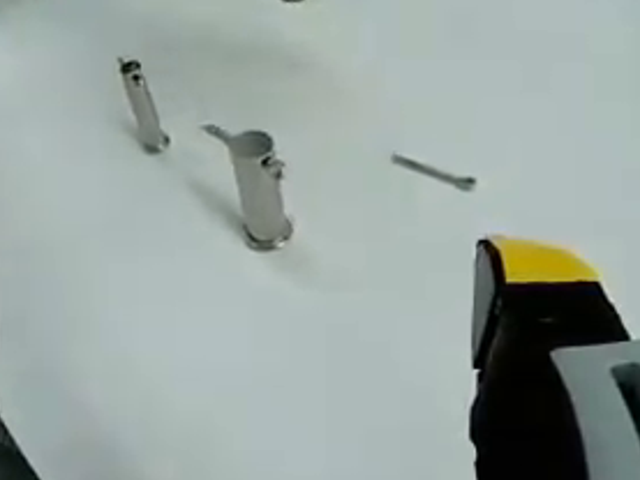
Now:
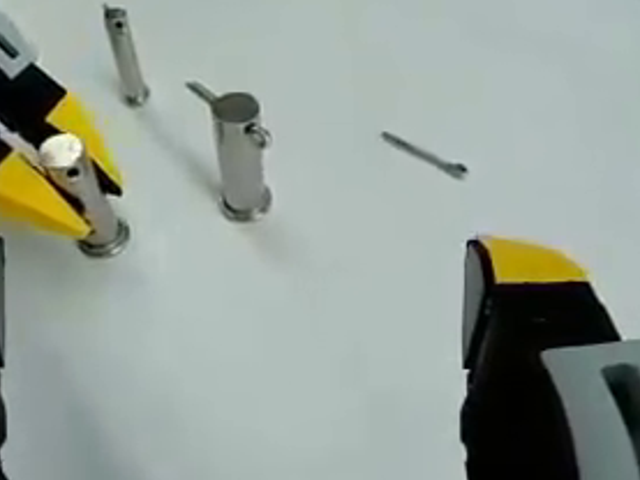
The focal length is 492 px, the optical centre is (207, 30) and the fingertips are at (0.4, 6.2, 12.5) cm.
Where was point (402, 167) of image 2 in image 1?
[413, 186]
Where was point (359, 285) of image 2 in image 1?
[378, 298]
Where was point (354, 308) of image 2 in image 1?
[375, 320]
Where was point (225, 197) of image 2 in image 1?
[248, 229]
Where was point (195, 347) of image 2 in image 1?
[225, 368]
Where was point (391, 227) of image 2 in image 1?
[406, 242]
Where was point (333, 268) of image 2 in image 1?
[354, 286]
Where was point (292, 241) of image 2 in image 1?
[312, 264]
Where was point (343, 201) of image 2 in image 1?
[359, 223]
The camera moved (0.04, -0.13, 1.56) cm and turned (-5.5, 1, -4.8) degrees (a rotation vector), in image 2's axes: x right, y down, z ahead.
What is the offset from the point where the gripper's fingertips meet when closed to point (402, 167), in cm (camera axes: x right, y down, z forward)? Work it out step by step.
Match in image 1: (413, 186)
Lens distortion: too large to triangulate
Depth by eye ~ 23.4 cm
Right of the camera ~ 10.1 cm
Down from the camera ~ 7.1 cm
From the fingertips = (right, down, depth) - fingertips = (10.1, 7.1, 23.4) - (0.4, 6.2, 12.5) = (9.7, 0.9, 10.9) cm
Would closing now pinch that exact spot? no
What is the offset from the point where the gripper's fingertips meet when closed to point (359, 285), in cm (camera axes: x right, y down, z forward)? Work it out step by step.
Match in image 1: (378, 298)
Lens distortion: too large to triangulate
Depth by eye ~ 18.4 cm
Right of the camera ~ 6.5 cm
Down from the camera ~ 10.9 cm
From the fingertips = (right, down, depth) - fingertips = (6.5, 10.9, 18.4) - (0.4, 6.2, 12.5) = (6.1, 4.7, 5.9) cm
Would closing now pinch that exact spot? no
